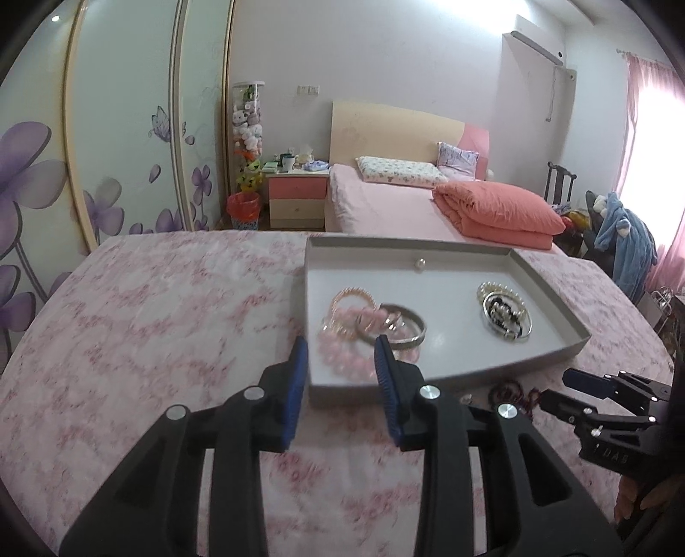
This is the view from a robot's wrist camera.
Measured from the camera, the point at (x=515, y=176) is 2203 mm away.
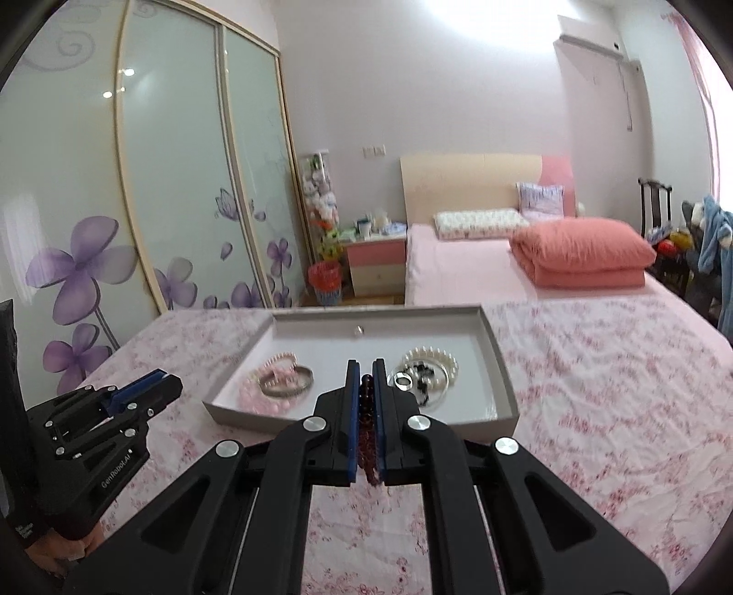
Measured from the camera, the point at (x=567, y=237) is 973 mm away.
